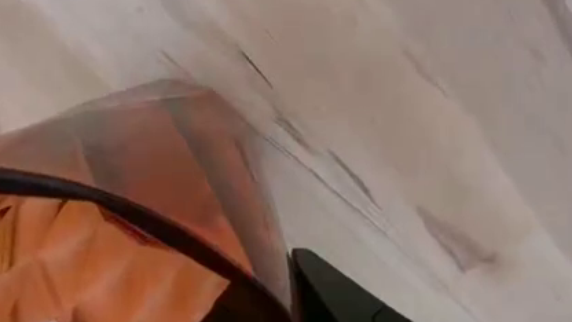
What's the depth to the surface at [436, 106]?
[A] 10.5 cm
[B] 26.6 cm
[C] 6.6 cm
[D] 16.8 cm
D
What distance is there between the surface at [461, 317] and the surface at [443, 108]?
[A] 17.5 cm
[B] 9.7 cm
B
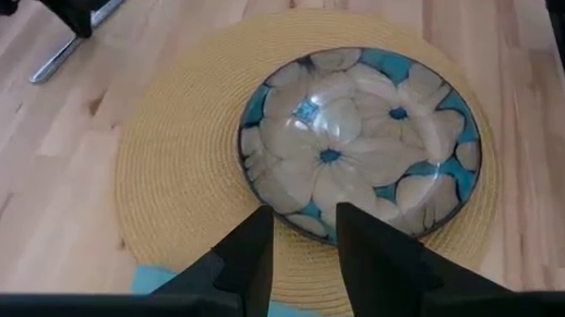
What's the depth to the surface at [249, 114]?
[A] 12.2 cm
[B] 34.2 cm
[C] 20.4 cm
B
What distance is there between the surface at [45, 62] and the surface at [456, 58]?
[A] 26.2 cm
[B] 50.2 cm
B
